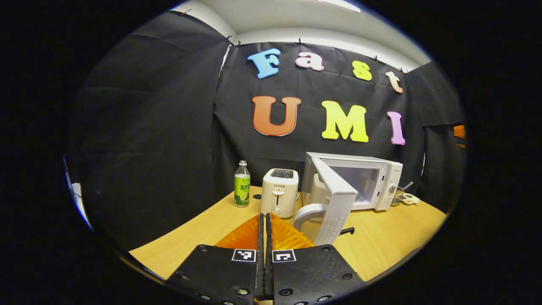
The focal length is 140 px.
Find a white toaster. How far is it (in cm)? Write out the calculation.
Pixel: (281, 179)
Opposite edges: (261, 191), (296, 194)
Apparent span = sqrt((296 - 261)**2 + (194 - 191)**2) = 35 px
True span ~ 11.4 cm
Distance = focal length * true span / apparent span = 140 * 11.4 / 35 = 45.6 cm
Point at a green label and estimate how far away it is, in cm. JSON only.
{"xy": [241, 182], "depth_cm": 47.1}
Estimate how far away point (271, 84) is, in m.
0.818
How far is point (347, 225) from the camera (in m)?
0.354
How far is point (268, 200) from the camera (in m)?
0.416
